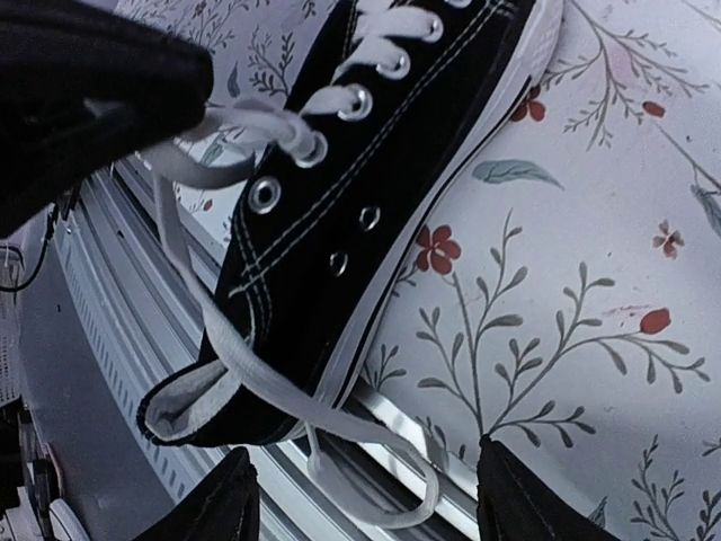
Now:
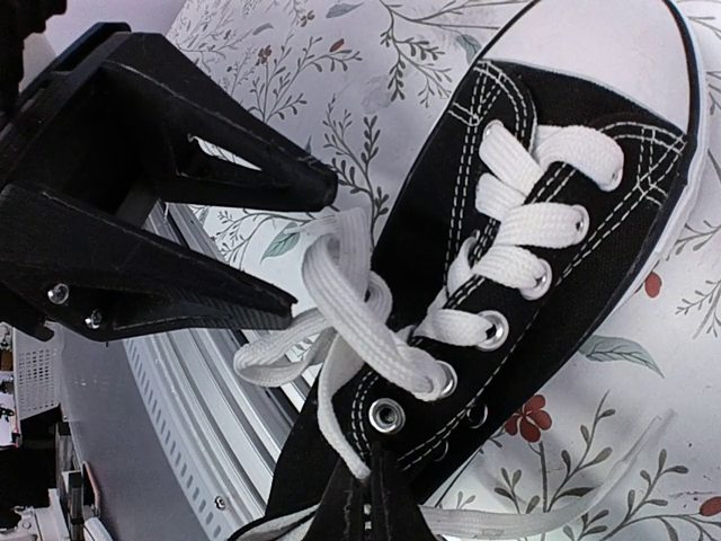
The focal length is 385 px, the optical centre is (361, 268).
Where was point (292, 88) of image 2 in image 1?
[223, 28]
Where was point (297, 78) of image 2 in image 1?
[228, 19]
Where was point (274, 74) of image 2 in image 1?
[208, 21]
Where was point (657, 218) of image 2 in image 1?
[509, 26]
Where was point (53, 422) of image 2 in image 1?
[15, 411]
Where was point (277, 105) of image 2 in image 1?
[210, 44]
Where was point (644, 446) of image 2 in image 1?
[561, 261]
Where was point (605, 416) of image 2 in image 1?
[513, 235]
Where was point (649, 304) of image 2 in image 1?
[536, 127]
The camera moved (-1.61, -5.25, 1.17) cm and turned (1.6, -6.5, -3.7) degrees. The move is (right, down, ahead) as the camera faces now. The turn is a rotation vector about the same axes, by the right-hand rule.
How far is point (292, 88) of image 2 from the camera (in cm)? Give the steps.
In image 1: (223, 28)
Lens distortion: too large to triangulate
Depth ≈ 22.4 cm
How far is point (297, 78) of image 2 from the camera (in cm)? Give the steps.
In image 1: (228, 19)
Lens distortion: too large to triangulate
Depth ≈ 22.3 cm
